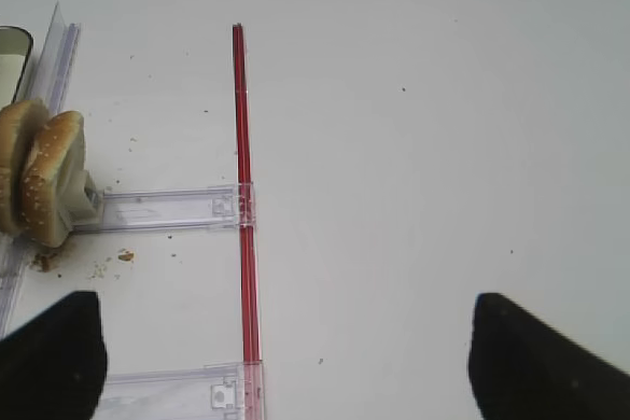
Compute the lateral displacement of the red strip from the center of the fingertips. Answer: 2.7 centimetres to the left.
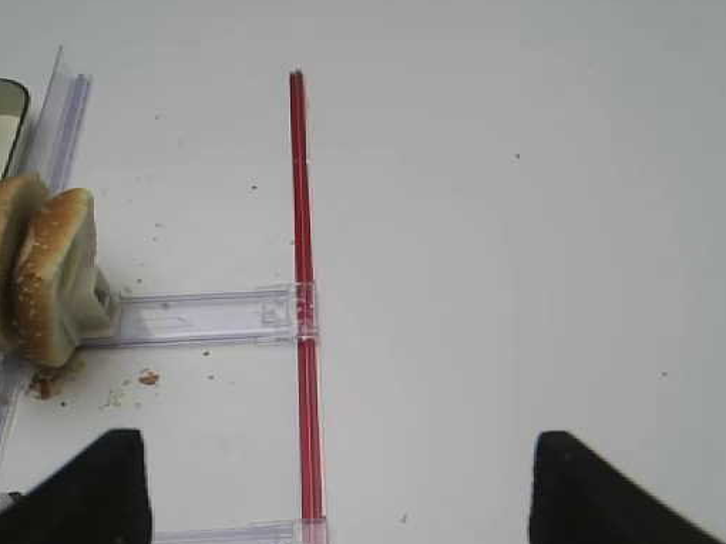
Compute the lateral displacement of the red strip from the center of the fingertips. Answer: 1.4 centimetres to the left.
